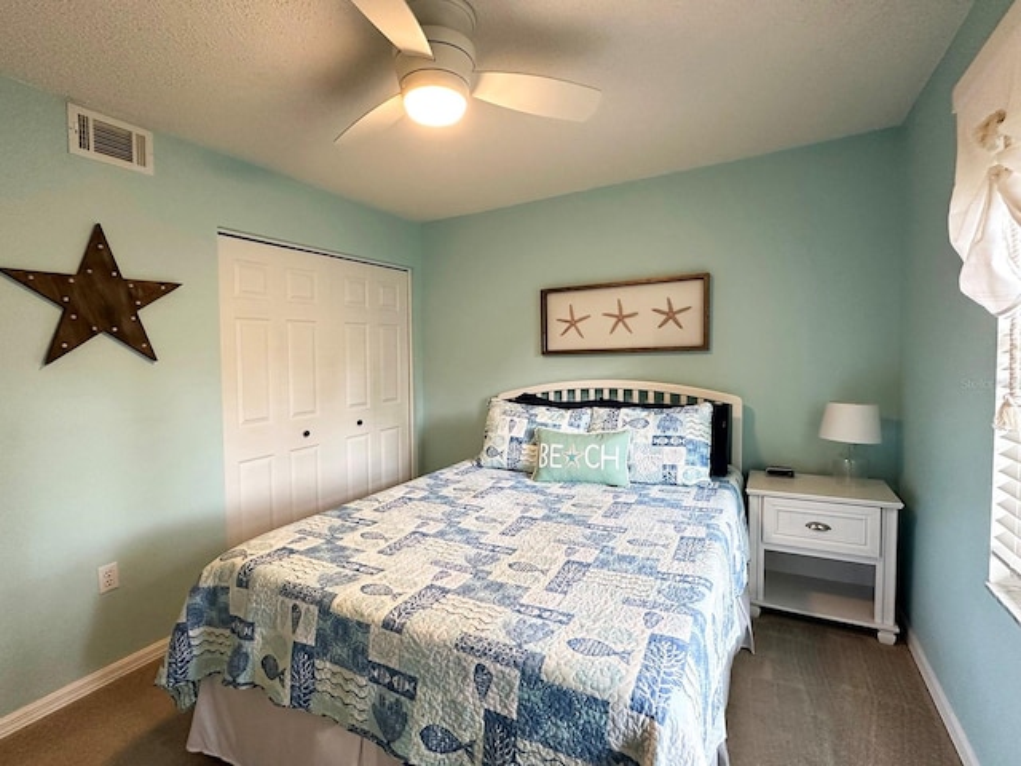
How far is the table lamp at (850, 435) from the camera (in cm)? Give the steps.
Opposite edges: (850, 402), (850, 479)
True span ≈ 36.1 cm
Apparent span = 479 - 402 = 77 px
Focal length ≈ 480 px
Distance from the camera = focal length · true span / apparent span = 480 · 36.1 / 77 = 225.0 cm
